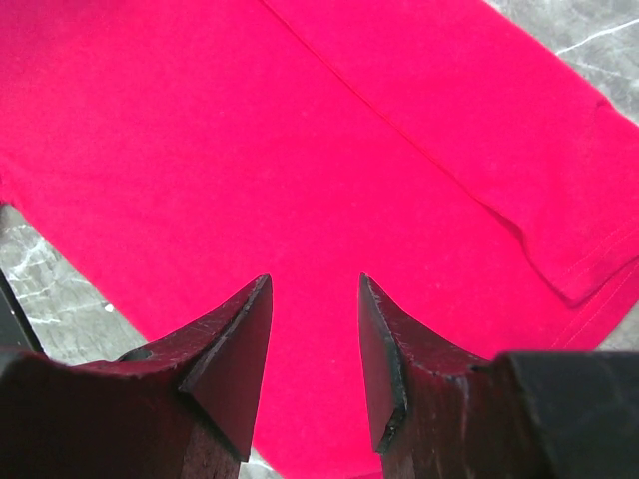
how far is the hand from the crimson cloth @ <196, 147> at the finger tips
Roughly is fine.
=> 21 cm
